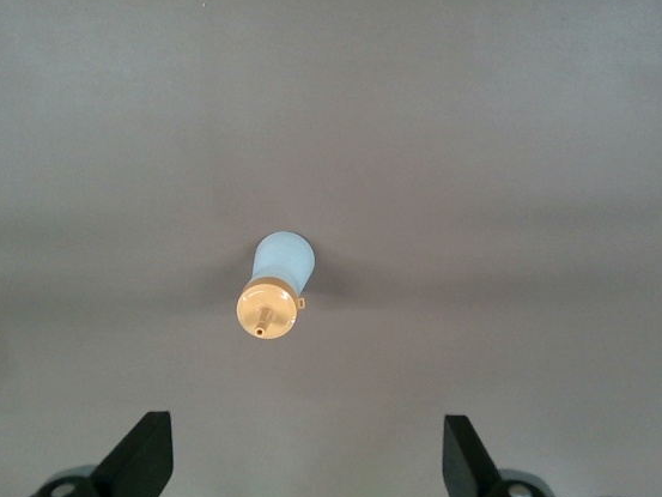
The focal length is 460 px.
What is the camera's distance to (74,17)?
489 mm

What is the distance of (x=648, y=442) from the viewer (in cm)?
62.9

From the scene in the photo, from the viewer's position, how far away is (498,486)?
0.346 feet

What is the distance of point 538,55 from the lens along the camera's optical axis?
1.620 feet

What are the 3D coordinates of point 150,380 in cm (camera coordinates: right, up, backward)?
(-23.7, -17.3, -60.8)

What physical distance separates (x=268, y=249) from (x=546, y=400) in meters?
0.425

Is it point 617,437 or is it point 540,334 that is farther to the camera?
point 617,437

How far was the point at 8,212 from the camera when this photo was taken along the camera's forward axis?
54.7 centimetres

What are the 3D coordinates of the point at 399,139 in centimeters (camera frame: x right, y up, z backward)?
(7.7, 12.2, -52.0)

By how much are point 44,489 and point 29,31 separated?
1.777 feet

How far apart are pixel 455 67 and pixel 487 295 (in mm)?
270

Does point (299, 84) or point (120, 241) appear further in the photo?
point (120, 241)

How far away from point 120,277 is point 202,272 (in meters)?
0.102

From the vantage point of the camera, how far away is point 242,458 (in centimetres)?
64.1

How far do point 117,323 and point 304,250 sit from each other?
10.31 inches

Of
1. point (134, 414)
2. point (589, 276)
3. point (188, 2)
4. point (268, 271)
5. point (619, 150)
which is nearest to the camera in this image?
point (268, 271)

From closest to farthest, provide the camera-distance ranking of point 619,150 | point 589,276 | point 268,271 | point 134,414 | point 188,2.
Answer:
point 268,271 < point 188,2 < point 619,150 < point 589,276 < point 134,414

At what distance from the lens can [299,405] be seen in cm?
61.7

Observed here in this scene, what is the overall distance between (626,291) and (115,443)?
705 mm

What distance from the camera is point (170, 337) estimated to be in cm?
59.0

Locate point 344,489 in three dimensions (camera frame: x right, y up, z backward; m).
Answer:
(0.019, -0.345, -0.655)

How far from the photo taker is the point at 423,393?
0.610 metres

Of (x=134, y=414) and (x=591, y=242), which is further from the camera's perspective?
(x=134, y=414)
